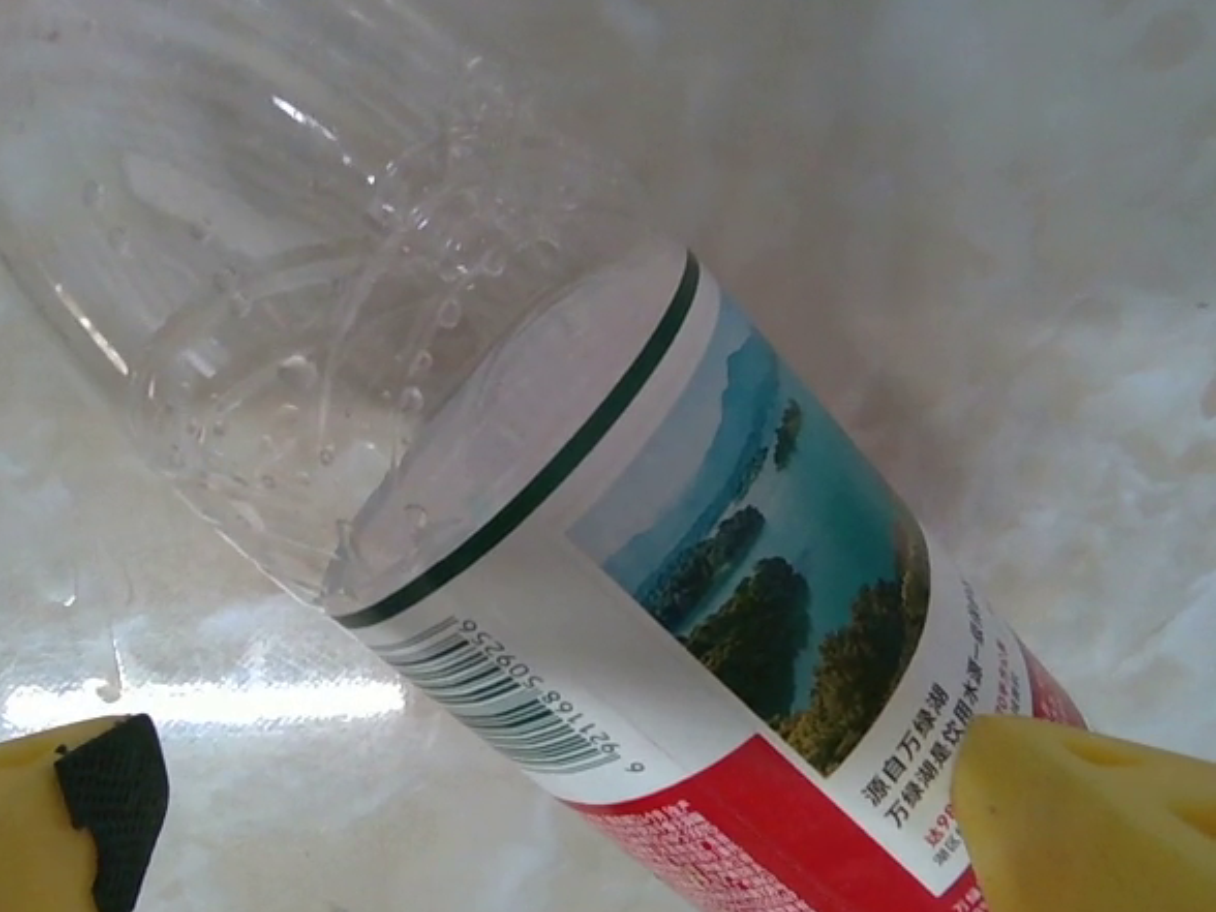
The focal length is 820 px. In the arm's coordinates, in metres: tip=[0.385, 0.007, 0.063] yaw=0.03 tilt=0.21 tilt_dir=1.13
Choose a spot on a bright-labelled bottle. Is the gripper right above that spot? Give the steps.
Bright-labelled bottle: at (396, 327)
Spot straight below the gripper: (560, 756)
Error right in the image ≈ -0.021 m
Error up in the image ≈ 0.044 m
Image right, in the arm's axes = (cos(yaw), sin(yaw)) = (cos(0.03), sin(0.03)) = (1.000, 0.030)
Image up, in the arm's axes = (-sin(yaw), cos(yaw)) = (-0.030, 1.000)
Move = error right · image right + error up · image up = -0.021 · (1.000, 0.030) + 0.044 · (-0.030, 1.000) = (-0.022, 0.043) m
New position = tip + move = (0.385, 0.007) + (-0.022, 0.043) = (0.363, 0.050) m
Length of the move = √((-0.022)² + 0.043²) = 0.048 m
Lined up (within 0.02 m)? 0.048 ≥ 0.02, so no
